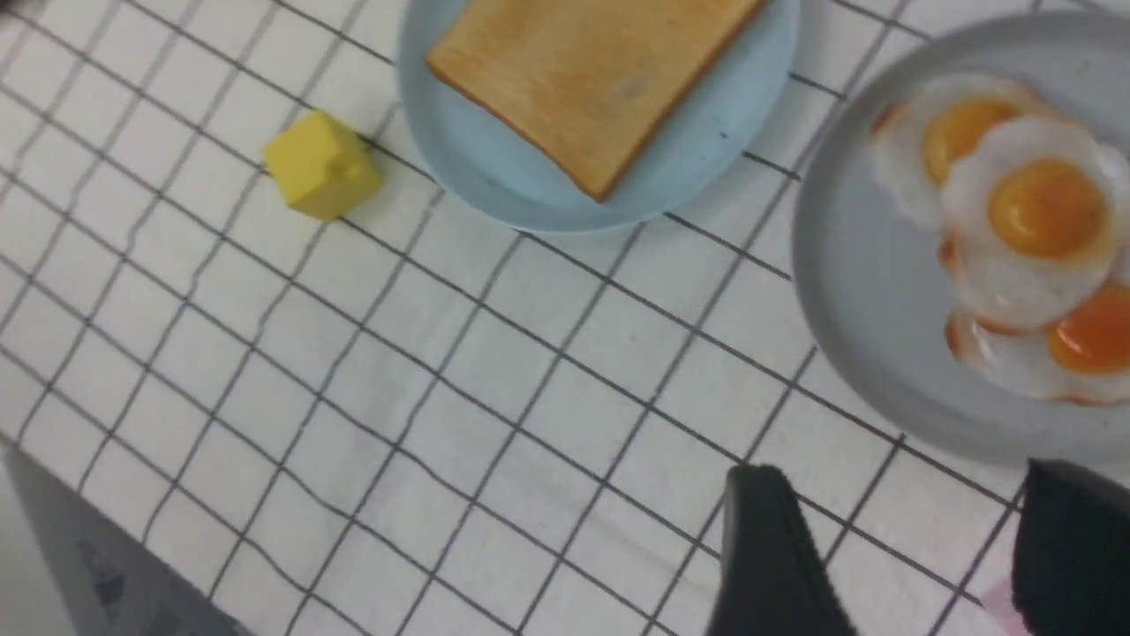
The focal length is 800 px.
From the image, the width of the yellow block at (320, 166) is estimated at 4.6cm.
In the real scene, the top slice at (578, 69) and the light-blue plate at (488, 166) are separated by 6.3cm, point to point.
